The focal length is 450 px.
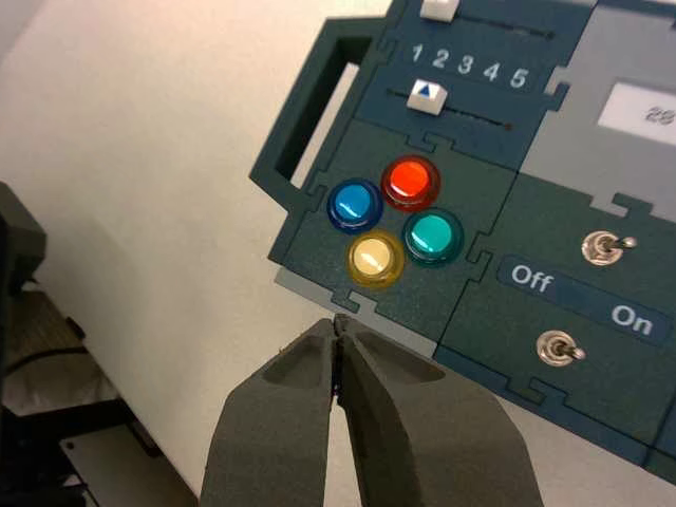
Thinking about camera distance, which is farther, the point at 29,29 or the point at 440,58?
the point at 29,29

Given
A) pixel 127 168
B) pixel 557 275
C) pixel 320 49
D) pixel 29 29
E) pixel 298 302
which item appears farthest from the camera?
pixel 29 29

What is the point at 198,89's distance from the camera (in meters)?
0.409

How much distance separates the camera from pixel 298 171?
29.5 centimetres

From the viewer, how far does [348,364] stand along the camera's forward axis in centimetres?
11.8

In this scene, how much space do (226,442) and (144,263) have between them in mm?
353

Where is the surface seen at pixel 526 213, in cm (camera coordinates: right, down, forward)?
(9.6, -2.0, 23.6)

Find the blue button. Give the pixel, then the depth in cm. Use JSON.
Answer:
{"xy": [354, 205], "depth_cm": 25.2}

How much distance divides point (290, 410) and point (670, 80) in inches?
10.18

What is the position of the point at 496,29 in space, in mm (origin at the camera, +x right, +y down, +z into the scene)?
(90, -128, 260)

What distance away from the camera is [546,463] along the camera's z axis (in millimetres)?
269

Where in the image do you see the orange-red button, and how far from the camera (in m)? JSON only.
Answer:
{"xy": [410, 183], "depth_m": 0.246}

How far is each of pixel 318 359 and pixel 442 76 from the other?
21.4 centimetres

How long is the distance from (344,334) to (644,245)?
0.177 metres

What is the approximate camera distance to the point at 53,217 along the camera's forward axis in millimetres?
424

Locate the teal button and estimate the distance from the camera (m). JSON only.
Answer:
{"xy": [432, 236], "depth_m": 0.238}

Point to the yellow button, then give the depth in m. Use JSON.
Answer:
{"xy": [376, 259], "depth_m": 0.243}

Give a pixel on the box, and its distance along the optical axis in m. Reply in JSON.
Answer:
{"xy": [539, 349], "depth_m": 0.222}

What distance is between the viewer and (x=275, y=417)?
75mm

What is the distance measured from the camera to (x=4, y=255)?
270 mm

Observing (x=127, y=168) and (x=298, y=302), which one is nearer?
(x=298, y=302)

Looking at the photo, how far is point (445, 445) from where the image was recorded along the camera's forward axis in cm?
7.2
